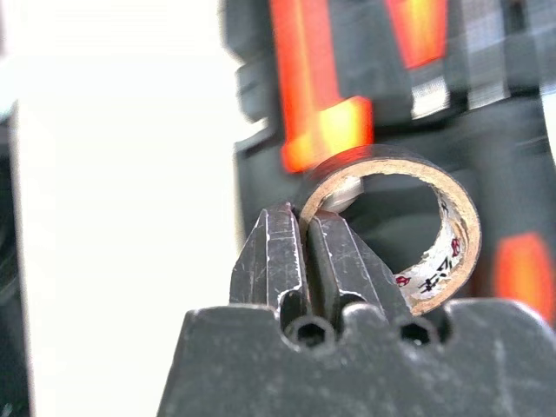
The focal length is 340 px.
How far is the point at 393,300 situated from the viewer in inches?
2.41

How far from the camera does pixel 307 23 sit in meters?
0.129

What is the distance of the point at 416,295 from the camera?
0.342 ft

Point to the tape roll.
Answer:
(408, 229)

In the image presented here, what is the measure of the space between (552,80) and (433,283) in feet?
0.241

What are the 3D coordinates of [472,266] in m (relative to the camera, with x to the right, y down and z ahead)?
(0.057, 0.017, 0.097)

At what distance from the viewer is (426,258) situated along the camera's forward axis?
109 mm

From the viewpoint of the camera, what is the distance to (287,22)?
13.3cm

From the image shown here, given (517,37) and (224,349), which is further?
(517,37)

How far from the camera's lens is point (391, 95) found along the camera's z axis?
0.118 metres

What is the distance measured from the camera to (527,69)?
107mm

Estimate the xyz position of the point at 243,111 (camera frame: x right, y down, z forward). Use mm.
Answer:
(-13, -40, 143)

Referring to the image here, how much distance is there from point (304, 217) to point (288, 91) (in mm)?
57

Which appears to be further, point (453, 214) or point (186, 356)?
point (453, 214)

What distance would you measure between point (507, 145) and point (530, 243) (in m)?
0.030

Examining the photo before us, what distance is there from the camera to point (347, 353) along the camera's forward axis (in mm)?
49

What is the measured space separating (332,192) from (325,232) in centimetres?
2.8
